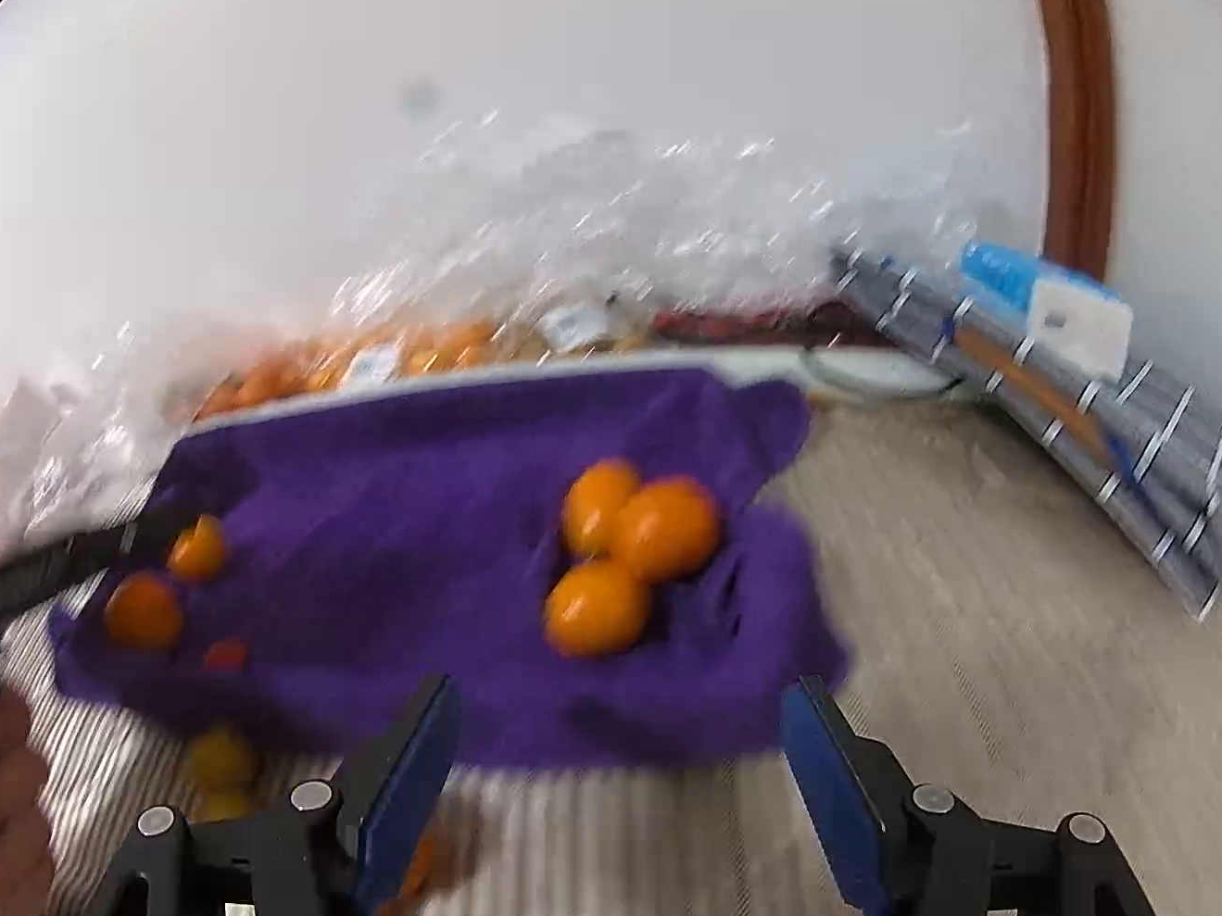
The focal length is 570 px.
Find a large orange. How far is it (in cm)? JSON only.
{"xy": [669, 522], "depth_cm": 19.3}
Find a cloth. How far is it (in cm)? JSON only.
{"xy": [391, 535], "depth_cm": 26.0}
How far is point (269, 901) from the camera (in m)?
0.048
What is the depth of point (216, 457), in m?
0.301
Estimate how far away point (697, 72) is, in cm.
33.8
